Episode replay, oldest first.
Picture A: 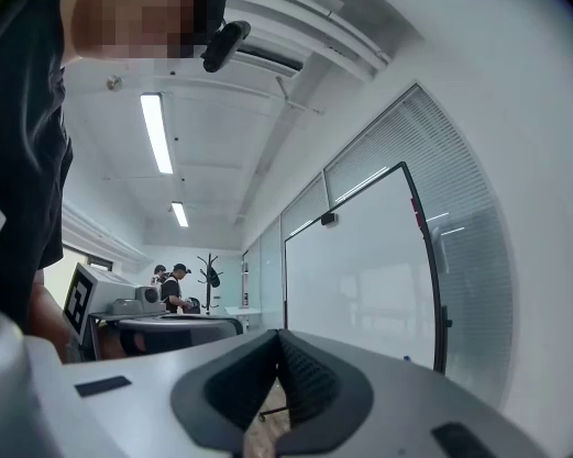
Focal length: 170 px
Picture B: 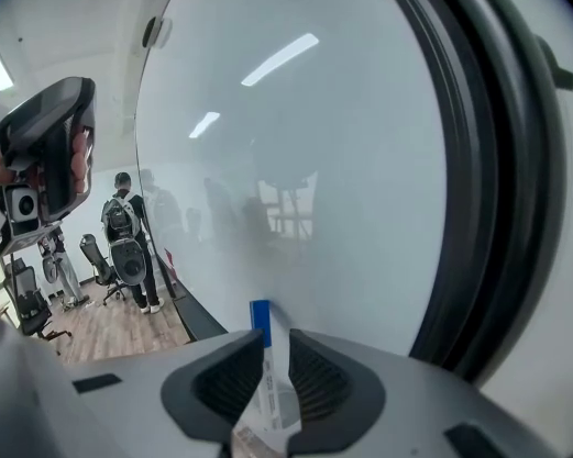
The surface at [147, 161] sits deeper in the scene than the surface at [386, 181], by 0.4 m.
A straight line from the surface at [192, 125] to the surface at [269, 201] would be 0.2 m long.
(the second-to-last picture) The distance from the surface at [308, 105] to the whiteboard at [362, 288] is 2.3 m.
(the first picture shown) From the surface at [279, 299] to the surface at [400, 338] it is 2.1 m.
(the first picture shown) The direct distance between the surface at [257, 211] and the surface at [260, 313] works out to 2.3 m.
